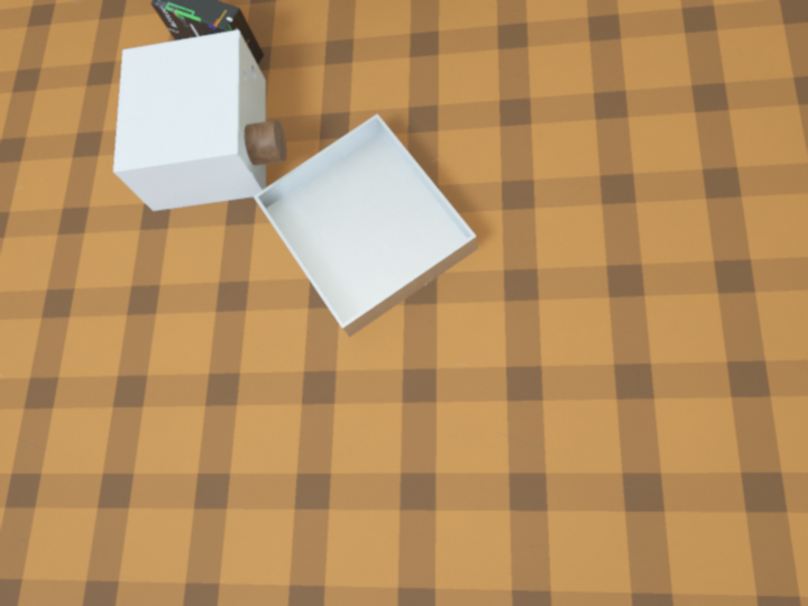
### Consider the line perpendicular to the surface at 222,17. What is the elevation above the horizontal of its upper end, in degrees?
89°

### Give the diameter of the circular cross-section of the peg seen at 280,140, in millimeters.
24 millimeters

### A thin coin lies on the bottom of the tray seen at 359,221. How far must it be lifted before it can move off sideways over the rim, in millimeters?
15 millimeters

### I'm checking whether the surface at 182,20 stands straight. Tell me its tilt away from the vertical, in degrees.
1°

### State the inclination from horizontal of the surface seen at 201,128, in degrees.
0°

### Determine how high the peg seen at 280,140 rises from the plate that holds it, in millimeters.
18 millimeters

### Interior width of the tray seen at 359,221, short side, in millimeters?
84 millimeters

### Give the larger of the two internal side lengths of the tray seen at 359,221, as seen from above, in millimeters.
97 millimeters

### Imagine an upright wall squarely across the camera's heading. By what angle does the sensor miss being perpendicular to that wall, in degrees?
22°

